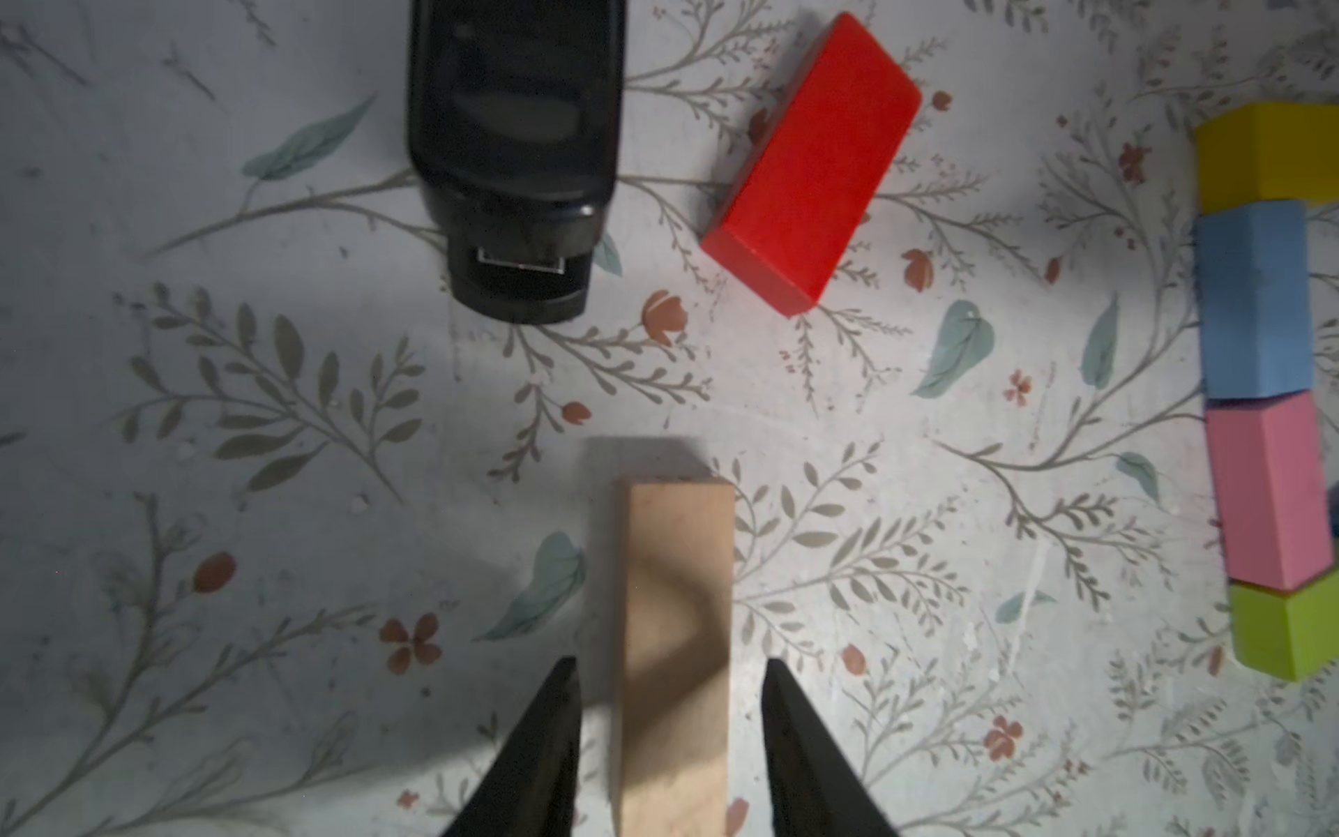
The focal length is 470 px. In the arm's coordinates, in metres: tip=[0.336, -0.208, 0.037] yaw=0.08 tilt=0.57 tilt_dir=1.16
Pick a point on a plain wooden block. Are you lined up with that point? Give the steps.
Plain wooden block: at (673, 638)
Where the gripper would land: (661, 671)
Offset right in the picture ≈ 0.002 m
Offset up in the picture ≈ 0.006 m
Picture right, in the arm's axes = (cos(yaw), sin(yaw)) = (cos(0.08), sin(0.08)) = (0.997, 0.080)
Picture up, in the arm's axes = (-sin(yaw), cos(yaw)) = (-0.080, 0.997)
Move = offset right · picture right + offset up · picture up = 0.002 · (0.997, 0.080) + 0.006 · (-0.080, 0.997) = (0.002, 0.006) m
Goal = tip + move = (0.336, -0.208) + (0.002, 0.006) = (0.338, -0.202) m
Length of the move = √(0.002² + 0.006²) = 0.006 m
Lined up (within 0.02 m)? 0.006 < 0.02, so yes
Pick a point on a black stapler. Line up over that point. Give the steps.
Black stapler: at (515, 146)
Where the gripper would land: (661, 671)
Offset right in the picture ≈ -0.029 m
Offset up in the picture ≈ 0.083 m
Picture right, in the arm's axes = (cos(yaw), sin(yaw)) = (cos(0.08), sin(0.08)) = (0.997, 0.080)
Picture up, in the arm's axes = (-sin(yaw), cos(yaw)) = (-0.080, 0.997)
Move = offset right · picture right + offset up · picture up = -0.029 · (0.997, 0.080) + 0.083 · (-0.080, 0.997) = (-0.036, 0.080) m
Goal = tip + move = (0.336, -0.208) + (-0.036, 0.080) = (0.300, -0.128) m
Length of the move = √((-0.036)² + 0.080²) = 0.088 m
Lined up already (within 0.02 m)? 0.088 ≥ 0.02, so no
